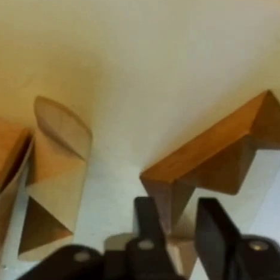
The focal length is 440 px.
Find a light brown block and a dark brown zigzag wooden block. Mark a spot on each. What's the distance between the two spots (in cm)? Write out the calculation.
Light brown block: pixel (61, 173), depth ≈ 17.0 cm
Dark brown zigzag wooden block: pixel (218, 149), depth ≈ 17.2 cm
Gap in the image plane ≈ 6.2 cm
Depth gap = 17.2 - 17.0 = 0.2 cm
Total distance = √(gap in the image plane² + depth gap²) = √(6.2² + 0.2²) = 6.2 cm
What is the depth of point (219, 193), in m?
0.195
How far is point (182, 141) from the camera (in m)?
0.184
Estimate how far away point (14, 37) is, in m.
0.168
